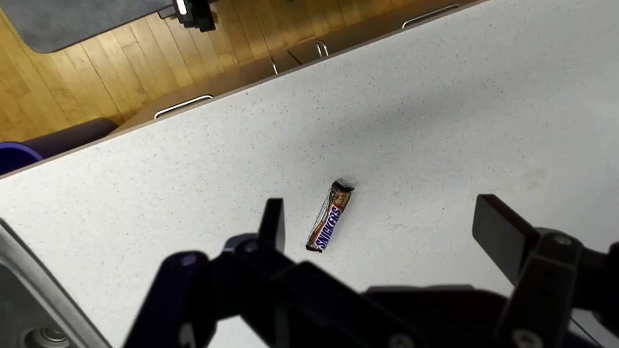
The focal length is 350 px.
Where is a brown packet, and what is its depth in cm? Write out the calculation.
Position in the image: (331, 216)
Opposite edges: (313, 251), (344, 184)
Span in the image = √((344 − 313)² + (251 − 184)²) = 74 px
True span ≈ 11.8 cm
Distance from the camera = focal length × true span ÷ span in the image = 350 × 11.8 ÷ 74 = 55.8 cm
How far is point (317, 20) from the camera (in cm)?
129.1
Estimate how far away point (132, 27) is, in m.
1.227
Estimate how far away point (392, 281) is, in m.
0.629
